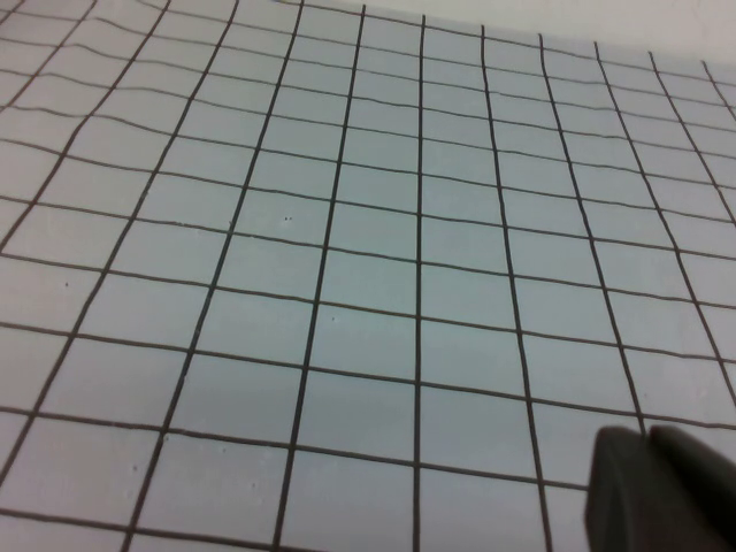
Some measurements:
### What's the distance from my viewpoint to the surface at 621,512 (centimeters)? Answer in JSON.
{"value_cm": 9.4}

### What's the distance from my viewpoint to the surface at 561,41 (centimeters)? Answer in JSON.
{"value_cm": 62.1}

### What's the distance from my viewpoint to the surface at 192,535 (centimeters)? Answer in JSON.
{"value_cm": 25.4}

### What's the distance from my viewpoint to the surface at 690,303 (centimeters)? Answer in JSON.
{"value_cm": 39.3}

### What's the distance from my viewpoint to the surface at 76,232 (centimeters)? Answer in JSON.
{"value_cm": 35.5}

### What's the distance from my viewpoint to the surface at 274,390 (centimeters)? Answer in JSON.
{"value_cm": 30.4}

